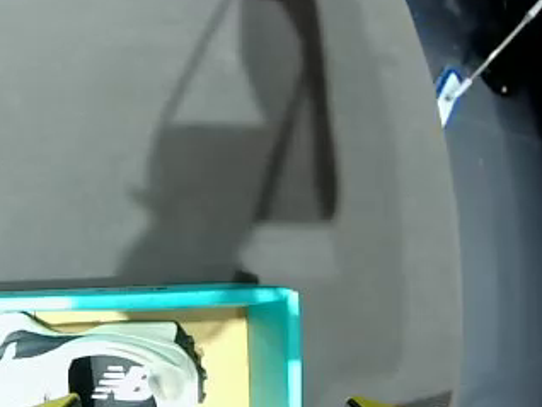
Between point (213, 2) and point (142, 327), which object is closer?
point (142, 327)

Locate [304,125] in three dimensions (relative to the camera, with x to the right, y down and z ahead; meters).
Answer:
(0.038, -0.089, 0.399)

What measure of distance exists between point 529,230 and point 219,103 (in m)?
1.824

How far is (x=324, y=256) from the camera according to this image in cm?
37.4

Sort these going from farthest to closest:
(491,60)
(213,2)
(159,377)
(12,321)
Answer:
(491,60)
(213,2)
(12,321)
(159,377)

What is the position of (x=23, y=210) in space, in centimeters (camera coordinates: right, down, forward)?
(-25.0, -0.4, 30.7)

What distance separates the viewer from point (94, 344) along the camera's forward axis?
0.217m

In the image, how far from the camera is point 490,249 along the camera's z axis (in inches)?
56.14

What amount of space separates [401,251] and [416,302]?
0.064 metres

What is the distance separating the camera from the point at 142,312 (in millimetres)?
311

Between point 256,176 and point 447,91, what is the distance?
1.536 meters

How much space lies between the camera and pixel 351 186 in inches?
15.69

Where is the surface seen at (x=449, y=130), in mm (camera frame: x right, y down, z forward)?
(804, -361, 1479)

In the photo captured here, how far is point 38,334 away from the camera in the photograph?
23.6 cm

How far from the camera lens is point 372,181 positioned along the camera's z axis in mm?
407

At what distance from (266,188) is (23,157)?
263 millimetres

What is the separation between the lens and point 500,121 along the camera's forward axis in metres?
1.609

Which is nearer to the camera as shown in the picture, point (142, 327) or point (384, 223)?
point (142, 327)

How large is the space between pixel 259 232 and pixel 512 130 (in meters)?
1.894

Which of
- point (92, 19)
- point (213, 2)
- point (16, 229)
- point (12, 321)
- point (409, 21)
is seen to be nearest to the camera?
point (12, 321)

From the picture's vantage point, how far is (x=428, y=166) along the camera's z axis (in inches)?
17.15

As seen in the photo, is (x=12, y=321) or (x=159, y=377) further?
(x=12, y=321)

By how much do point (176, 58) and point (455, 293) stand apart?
44.0 cm
